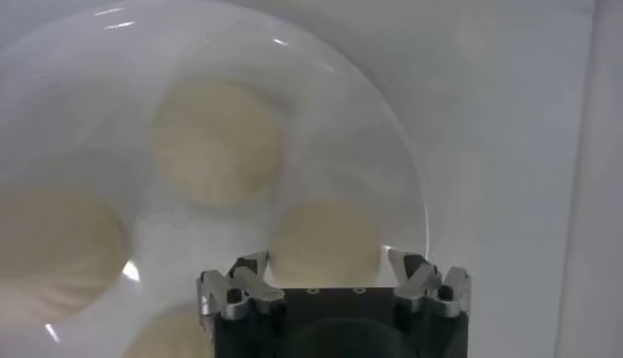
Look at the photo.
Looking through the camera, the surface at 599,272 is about 29 centimetres away.
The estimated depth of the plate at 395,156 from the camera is 25 centimetres.
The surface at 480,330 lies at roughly 29 centimetres from the camera.
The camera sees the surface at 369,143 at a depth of 24 centimetres.
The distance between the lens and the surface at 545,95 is 29 centimetres.
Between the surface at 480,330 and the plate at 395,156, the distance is 18 centimetres.
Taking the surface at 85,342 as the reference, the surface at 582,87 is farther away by 6 centimetres.
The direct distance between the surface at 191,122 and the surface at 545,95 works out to 30 centimetres.
